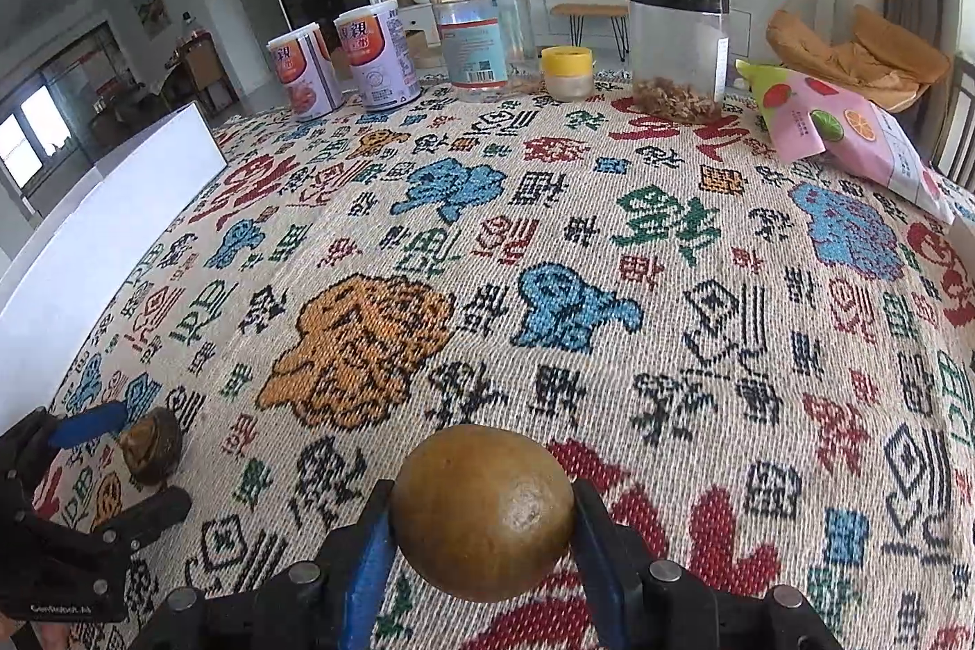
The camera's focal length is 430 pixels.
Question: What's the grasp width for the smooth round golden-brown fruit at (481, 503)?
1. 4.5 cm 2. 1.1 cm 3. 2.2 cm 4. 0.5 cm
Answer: 1.

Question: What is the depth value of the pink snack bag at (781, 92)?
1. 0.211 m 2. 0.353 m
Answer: 1.

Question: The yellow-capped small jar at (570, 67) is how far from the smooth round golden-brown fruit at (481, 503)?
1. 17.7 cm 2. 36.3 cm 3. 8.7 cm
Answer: 2.

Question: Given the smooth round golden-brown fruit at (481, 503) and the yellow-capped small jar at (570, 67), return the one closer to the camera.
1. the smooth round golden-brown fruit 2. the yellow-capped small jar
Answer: 1.

